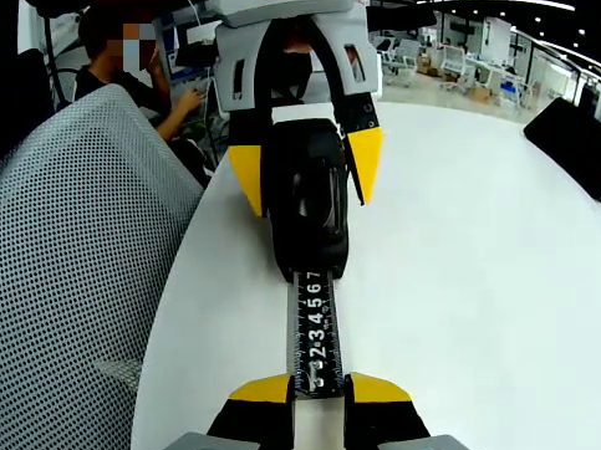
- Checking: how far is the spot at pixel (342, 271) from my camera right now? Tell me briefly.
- The spot at pixel (342, 271) is at a depth of 6in.
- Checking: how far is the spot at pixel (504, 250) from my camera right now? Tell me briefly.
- The spot at pixel (504, 250) is at a depth of 7in.
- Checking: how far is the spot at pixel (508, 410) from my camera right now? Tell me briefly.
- The spot at pixel (508, 410) is at a depth of 3in.
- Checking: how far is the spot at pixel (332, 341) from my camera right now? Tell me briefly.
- The spot at pixel (332, 341) is at a depth of 5in.
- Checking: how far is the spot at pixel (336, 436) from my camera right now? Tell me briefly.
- The spot at pixel (336, 436) is at a depth of 4in.
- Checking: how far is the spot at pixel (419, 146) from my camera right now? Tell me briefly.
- The spot at pixel (419, 146) is at a depth of 12in.
